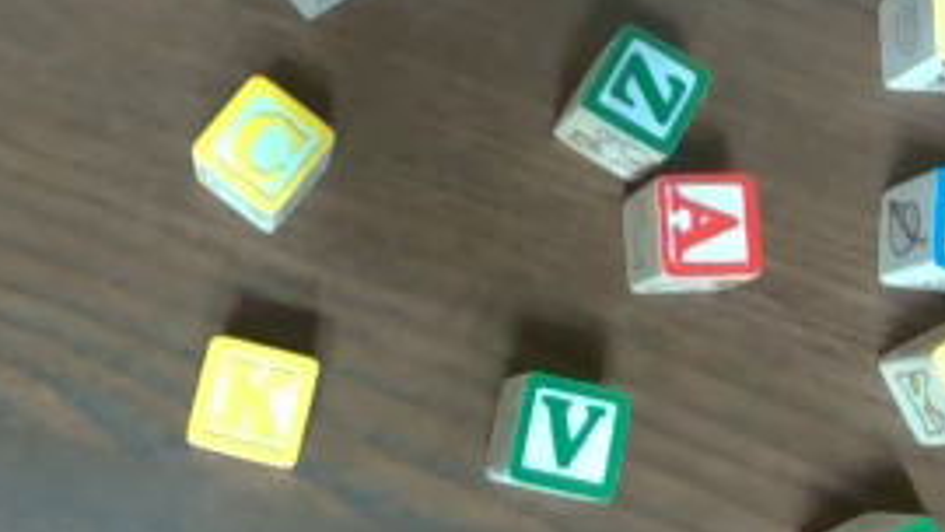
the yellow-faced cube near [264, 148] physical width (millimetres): 32
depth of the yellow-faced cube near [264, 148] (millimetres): 316
